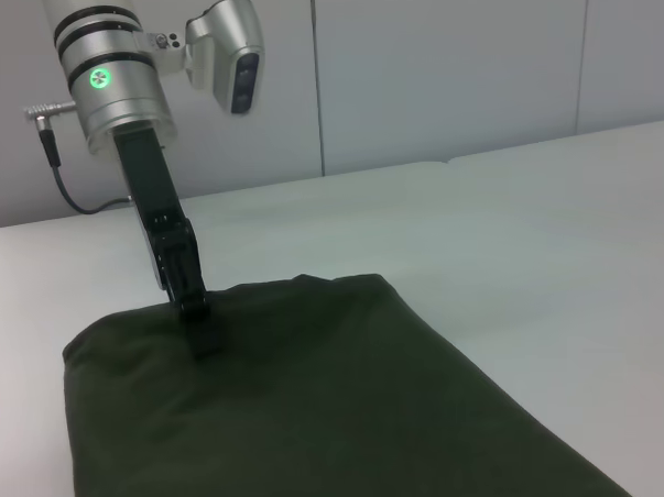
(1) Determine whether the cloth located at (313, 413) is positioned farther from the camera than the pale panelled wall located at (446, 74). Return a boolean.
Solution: false
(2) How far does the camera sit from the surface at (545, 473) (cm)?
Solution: 32.1 cm
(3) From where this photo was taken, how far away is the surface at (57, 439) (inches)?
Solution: 14.8 in
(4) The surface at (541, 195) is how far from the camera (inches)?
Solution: 28.2 in
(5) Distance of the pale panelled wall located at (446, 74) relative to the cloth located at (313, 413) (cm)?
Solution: 60.8 cm
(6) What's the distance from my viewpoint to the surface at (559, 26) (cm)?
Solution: 89.3 cm
